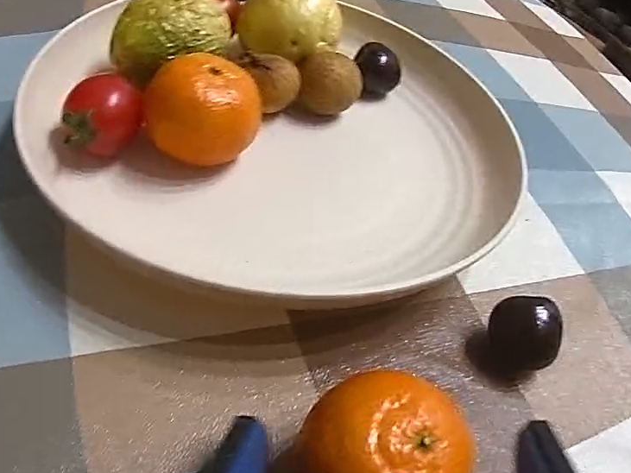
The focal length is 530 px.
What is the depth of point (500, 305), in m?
0.188
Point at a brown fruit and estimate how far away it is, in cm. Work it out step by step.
Location: (330, 78)
Opposite edges: (300, 81), (363, 84)
Span in the image = √((363 − 300)² + (84 − 81)²) = 63 px
Physical span ≈ 2.9 cm
Depth = focal length × physical span / span in the image = 530 × 2.9 / 63 = 24.4 cm
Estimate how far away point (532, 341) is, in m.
0.180
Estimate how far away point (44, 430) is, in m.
0.122
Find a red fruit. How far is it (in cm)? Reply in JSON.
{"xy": [100, 122], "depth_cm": 16.6}
